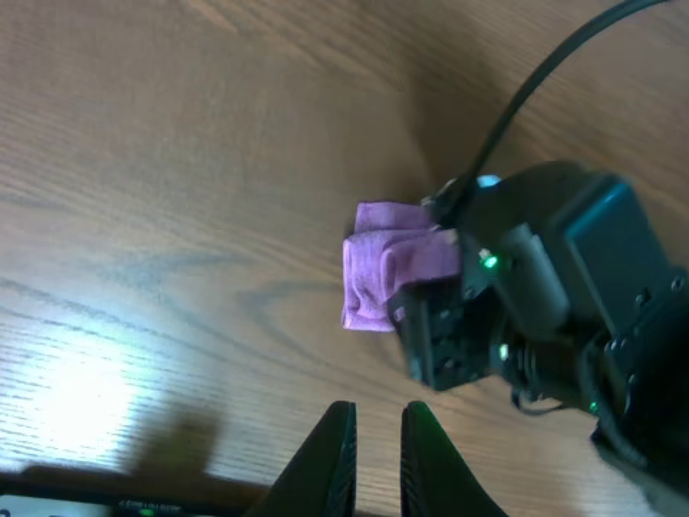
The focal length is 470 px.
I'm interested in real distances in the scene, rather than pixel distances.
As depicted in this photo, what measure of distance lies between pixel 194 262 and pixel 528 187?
0.287 metres

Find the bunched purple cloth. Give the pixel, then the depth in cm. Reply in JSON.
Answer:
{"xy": [379, 273], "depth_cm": 41.3}

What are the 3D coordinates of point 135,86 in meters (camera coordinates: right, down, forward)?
(-0.166, -0.137, 0.381)

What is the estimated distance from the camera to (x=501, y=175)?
46.6cm

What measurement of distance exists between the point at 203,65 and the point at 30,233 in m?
0.187

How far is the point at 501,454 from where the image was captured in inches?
18.48

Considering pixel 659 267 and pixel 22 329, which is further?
pixel 22 329

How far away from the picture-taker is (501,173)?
18.34 inches

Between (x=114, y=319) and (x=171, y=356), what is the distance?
53mm

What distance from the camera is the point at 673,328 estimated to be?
181mm

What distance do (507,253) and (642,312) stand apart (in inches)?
2.26

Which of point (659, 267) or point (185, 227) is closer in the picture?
point (659, 267)

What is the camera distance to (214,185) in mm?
397

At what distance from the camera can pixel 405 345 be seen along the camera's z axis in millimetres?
303

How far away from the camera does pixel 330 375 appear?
424mm

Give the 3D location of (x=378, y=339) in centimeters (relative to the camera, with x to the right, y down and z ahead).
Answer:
(3.2, 7.6, 43.4)

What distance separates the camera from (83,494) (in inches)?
14.54
